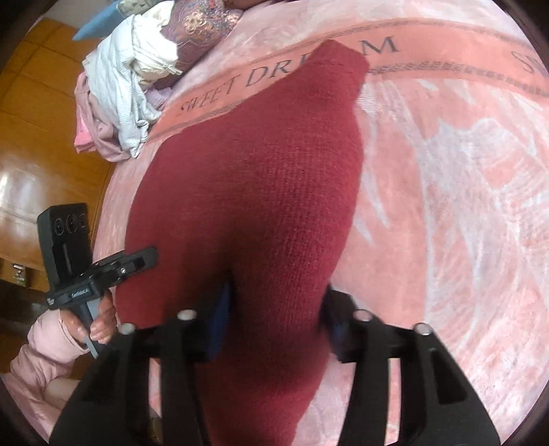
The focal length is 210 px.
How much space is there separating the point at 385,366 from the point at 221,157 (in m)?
0.136

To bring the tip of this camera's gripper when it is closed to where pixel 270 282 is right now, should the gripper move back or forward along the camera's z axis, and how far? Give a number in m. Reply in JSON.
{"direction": "back", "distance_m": 0.043}

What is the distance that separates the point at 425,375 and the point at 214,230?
118 mm

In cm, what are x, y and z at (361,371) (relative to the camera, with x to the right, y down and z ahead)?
(2.5, 4.3, 4.7)

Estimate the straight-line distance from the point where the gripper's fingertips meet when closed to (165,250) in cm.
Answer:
8.9

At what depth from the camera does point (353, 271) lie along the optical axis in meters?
0.119

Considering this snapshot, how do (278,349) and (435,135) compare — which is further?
(435,135)

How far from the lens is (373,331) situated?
6.2 cm

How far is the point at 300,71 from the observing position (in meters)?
0.120

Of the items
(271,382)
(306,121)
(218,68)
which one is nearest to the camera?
(271,382)

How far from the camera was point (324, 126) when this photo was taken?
96 millimetres

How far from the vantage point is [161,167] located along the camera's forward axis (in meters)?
0.181

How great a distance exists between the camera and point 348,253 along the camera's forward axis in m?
0.124

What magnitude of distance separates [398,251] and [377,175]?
0.168ft

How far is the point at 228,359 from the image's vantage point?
8.6cm

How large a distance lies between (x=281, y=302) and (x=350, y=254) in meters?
0.060

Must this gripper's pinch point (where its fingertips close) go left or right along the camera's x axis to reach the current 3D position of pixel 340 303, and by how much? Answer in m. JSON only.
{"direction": "right", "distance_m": 0.027}

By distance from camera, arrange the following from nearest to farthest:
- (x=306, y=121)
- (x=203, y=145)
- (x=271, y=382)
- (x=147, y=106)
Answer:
(x=271, y=382) < (x=306, y=121) < (x=203, y=145) < (x=147, y=106)

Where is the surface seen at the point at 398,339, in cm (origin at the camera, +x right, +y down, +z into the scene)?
(4.8, 4.4, 6.3)

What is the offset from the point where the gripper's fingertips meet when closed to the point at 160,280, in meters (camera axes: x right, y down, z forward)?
(-0.095, 0.009, 0.019)

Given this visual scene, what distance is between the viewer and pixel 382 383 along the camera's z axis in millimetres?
40

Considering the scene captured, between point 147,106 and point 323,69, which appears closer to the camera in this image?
point 323,69

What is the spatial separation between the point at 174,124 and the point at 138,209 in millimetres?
260

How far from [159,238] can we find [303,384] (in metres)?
0.149

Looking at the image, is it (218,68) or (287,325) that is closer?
(287,325)

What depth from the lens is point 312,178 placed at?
90 millimetres

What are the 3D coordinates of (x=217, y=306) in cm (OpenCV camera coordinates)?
(-2.4, 3.3, 7.9)
